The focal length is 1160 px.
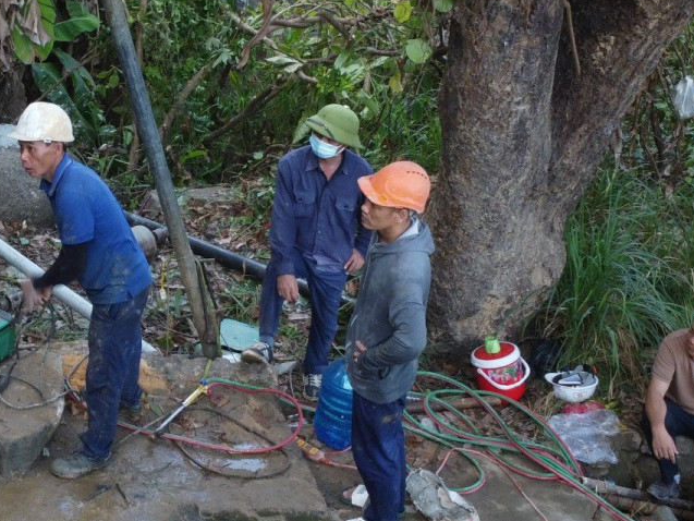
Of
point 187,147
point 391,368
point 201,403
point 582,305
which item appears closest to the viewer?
point 391,368

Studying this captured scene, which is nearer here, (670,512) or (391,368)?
(391,368)

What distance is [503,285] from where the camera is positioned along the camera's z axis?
6.84m

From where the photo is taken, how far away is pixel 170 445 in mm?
5606

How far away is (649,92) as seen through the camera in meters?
7.93

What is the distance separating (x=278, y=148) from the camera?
392 inches

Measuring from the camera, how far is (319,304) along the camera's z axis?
20.5 ft

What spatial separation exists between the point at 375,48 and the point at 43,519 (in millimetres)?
4257

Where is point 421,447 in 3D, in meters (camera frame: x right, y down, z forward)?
(0.36, 0.97, 6.26)

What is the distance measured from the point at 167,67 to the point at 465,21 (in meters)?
4.15

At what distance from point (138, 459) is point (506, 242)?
247 centimetres

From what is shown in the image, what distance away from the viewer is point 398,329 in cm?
483

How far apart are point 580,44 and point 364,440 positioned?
2.73 metres

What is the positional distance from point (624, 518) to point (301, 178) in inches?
91.0

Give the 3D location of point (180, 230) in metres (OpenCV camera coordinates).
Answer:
(-0.86, -0.15, 5.94)

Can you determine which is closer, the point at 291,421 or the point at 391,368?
the point at 391,368

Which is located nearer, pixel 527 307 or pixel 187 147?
pixel 527 307

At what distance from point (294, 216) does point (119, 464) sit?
163 centimetres

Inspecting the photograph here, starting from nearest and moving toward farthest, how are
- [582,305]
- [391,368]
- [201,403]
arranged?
[391,368] → [201,403] → [582,305]

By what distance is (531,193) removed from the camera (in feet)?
22.0

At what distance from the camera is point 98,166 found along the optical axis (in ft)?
30.3

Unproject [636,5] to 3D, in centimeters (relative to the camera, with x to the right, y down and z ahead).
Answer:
(144, -131, 638)

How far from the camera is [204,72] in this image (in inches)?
377
